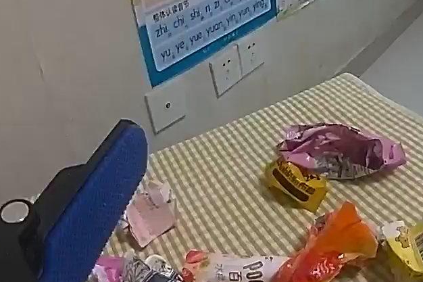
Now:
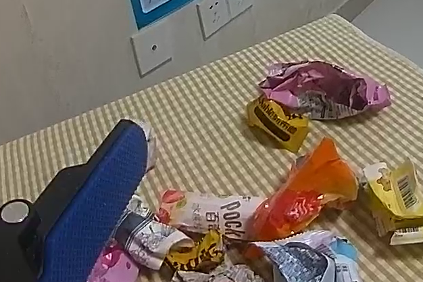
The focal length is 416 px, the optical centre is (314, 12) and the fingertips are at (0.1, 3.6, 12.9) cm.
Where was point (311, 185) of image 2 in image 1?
[332, 245]
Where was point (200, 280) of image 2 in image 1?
out of view
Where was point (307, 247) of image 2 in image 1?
out of view
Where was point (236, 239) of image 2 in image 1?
out of view
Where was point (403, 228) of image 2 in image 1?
out of view
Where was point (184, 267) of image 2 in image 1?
out of view
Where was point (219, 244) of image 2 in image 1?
out of view
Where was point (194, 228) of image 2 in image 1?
out of view
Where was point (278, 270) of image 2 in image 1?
out of view
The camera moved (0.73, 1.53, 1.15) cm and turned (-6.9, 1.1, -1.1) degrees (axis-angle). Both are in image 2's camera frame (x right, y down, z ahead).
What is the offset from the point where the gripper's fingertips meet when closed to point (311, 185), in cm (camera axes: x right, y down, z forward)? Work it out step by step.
Same point in image 1: (332, 245)
Lens distortion: too large to triangulate
Depth ≈ 27.7 cm
Right of the camera ≈ -0.2 cm
Down from the camera ≈ 12.3 cm
Offset = (right, down, depth) - fingertips = (-0.2, 12.3, 27.7) - (0.1, 3.6, 12.9) = (-0.3, 8.7, 14.8) cm
Between the fingers? no
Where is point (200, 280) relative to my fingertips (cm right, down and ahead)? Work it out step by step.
Same point in image 1: out of view, so can't triangulate
Depth ≈ 22.8 cm
Right of the camera ≈ -7.6 cm
Down from the camera ≈ 17.9 cm
Offset = (right, down, depth) - fingertips = (-7.6, 17.9, 22.8) - (0.1, 3.6, 12.9) = (-7.7, 14.3, 9.9) cm
Between the fingers? no
